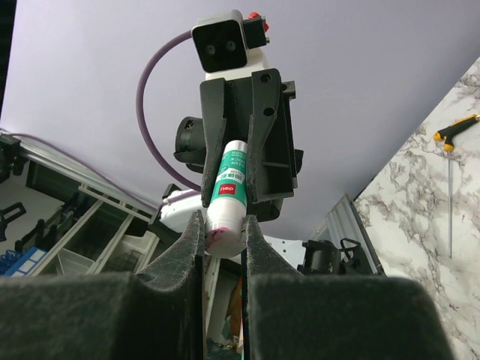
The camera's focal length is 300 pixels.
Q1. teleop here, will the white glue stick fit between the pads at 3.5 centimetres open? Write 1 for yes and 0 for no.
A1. 1

